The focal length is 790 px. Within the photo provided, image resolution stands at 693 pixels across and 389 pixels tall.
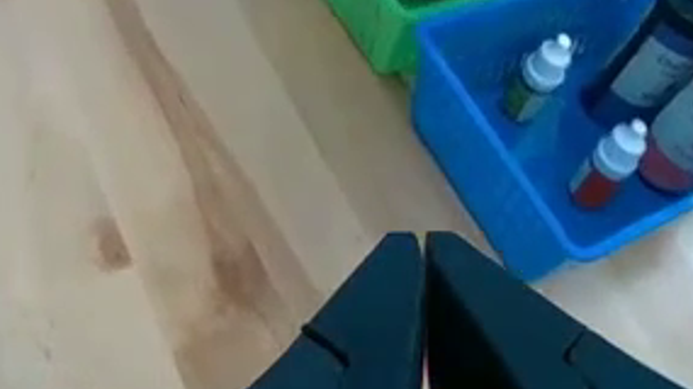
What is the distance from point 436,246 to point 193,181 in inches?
8.90

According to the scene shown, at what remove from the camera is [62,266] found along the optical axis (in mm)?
284

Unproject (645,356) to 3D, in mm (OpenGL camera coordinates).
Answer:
(121, -65, -322)

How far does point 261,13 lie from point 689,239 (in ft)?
0.731

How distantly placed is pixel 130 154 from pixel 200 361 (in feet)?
0.289

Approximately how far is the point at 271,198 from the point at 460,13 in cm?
10.6

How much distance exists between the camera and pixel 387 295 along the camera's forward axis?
85mm

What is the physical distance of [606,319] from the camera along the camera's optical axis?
0.326 metres

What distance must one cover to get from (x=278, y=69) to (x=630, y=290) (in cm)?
18.0

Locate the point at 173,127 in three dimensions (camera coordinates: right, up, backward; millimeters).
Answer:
(-70, 28, -323)

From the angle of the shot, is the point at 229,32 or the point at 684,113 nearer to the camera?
the point at 684,113

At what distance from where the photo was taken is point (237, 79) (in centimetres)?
34.4

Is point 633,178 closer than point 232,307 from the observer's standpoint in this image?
No

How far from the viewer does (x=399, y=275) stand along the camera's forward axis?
0.090 metres

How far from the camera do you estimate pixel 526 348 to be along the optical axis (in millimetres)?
72

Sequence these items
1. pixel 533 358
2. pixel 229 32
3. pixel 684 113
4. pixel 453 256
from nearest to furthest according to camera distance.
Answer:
pixel 533 358 < pixel 453 256 < pixel 684 113 < pixel 229 32

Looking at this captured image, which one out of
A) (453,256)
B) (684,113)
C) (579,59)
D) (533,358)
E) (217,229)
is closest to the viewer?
(533,358)

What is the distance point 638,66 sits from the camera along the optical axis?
34.4 cm

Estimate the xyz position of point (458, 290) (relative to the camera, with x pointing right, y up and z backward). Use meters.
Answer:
(0.012, -0.010, -0.086)

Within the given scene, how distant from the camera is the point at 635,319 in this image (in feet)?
1.081

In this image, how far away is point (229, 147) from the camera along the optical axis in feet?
1.069

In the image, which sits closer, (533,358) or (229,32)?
(533,358)

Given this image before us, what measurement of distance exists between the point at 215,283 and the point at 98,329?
0.043 meters
